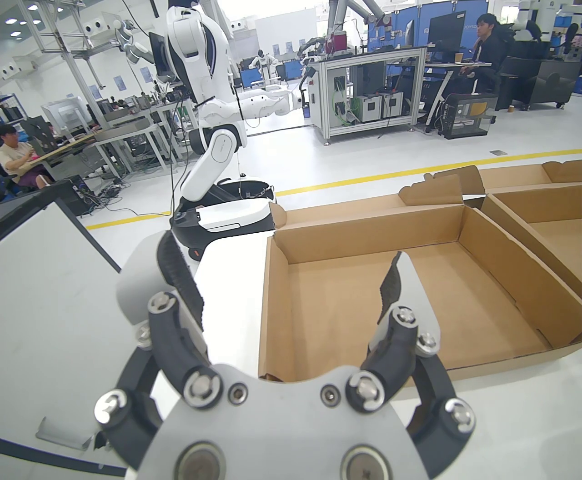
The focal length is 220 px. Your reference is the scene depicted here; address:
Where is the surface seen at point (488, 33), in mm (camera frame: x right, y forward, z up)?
(2296, 2066, 2338)

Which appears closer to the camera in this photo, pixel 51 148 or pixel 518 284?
pixel 518 284

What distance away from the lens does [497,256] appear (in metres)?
0.28

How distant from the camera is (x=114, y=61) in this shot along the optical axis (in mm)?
3894

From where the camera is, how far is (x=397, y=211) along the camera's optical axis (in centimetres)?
34.7

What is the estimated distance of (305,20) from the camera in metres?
3.88

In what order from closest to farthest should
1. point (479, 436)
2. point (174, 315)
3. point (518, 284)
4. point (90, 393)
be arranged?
point (174, 315), point (479, 436), point (518, 284), point (90, 393)

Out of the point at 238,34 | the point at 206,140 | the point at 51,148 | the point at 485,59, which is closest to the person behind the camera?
the point at 206,140

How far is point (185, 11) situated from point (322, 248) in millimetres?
1143

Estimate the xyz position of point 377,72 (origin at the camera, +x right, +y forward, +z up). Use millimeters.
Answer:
(1253, 2760, 2255)

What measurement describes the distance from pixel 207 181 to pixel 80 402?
114.5cm

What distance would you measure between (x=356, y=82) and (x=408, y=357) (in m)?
3.51

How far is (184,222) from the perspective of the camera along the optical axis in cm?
131.0

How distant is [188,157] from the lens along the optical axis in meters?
3.27

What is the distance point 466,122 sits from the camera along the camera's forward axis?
2336mm

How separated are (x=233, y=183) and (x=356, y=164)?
4.375 ft

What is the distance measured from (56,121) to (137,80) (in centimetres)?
198.9

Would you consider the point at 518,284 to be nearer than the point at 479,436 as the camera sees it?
No

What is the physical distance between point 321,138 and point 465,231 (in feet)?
9.73

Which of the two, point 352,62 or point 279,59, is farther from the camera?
point 279,59

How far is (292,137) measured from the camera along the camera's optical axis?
3.15 metres

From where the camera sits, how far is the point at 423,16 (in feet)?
7.34

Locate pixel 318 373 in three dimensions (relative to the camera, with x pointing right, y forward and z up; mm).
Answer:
(41, 246, -151)
